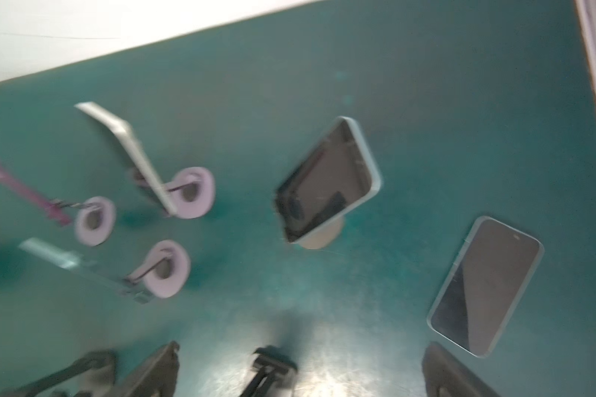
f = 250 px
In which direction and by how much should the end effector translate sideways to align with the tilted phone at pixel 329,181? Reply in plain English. 3.2 cm to the right to line up with the tilted phone at pixel 329,181.
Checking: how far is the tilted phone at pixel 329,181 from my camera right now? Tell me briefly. Maybe 25.8 cm.
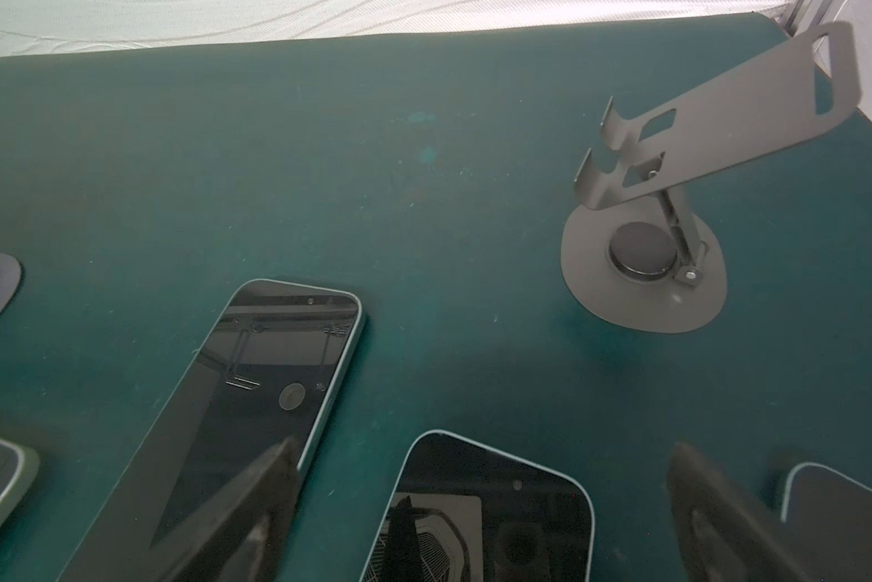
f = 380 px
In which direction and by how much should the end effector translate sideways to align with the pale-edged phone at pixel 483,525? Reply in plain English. 0.2 cm to the right to line up with the pale-edged phone at pixel 483,525.
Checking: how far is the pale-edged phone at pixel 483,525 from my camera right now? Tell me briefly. Maybe 13.8 cm.
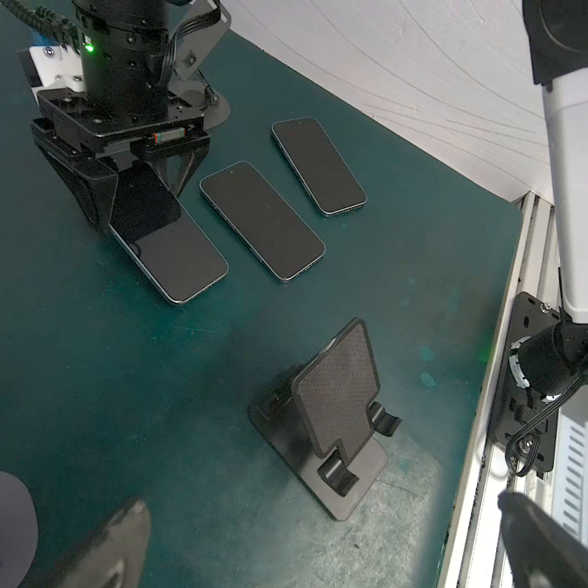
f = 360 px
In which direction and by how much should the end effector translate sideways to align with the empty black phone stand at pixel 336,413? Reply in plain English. 0.8 cm to the right to line up with the empty black phone stand at pixel 336,413.
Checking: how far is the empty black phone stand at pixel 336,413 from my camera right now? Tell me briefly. Maybe 23.5 cm.
